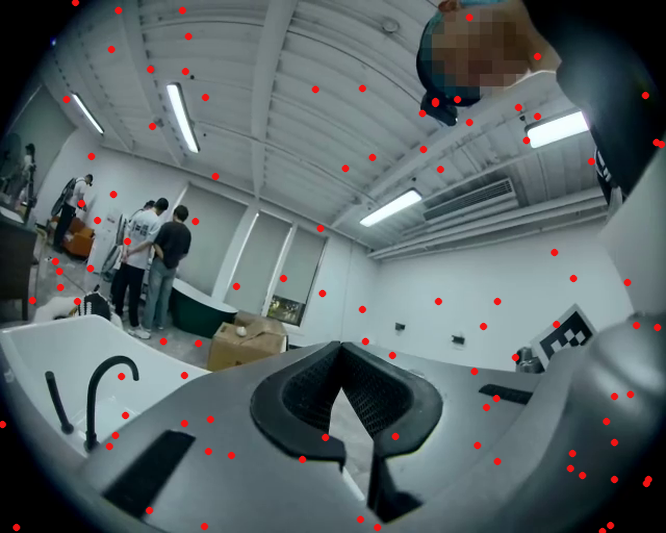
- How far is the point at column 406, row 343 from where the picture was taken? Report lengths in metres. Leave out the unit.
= 2.52
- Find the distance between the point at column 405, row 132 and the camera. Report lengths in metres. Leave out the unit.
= 1.22
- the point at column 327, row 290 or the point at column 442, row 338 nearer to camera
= point at column 442, row 338
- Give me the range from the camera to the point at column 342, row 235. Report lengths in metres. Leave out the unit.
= 3.73
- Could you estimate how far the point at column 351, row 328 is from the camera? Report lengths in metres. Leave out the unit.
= 3.46
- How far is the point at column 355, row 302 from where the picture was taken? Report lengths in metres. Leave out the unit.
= 3.60
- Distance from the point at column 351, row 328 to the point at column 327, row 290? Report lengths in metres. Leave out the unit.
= 1.05
